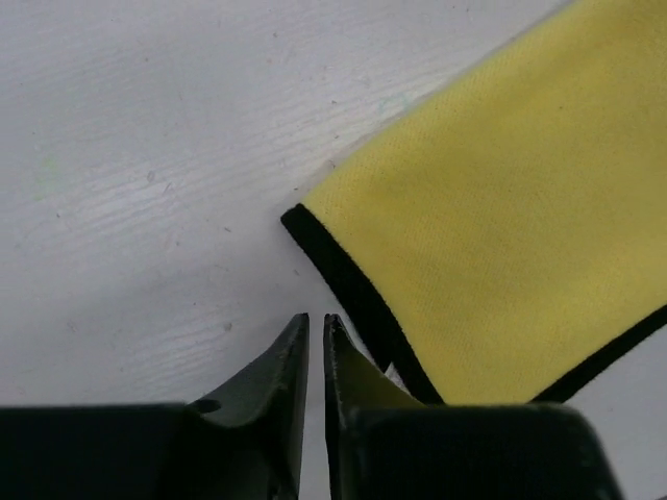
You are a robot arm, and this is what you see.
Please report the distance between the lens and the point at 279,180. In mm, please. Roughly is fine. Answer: 166
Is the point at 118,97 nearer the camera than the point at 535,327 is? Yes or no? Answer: yes
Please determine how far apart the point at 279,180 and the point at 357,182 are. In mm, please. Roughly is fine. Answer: 32
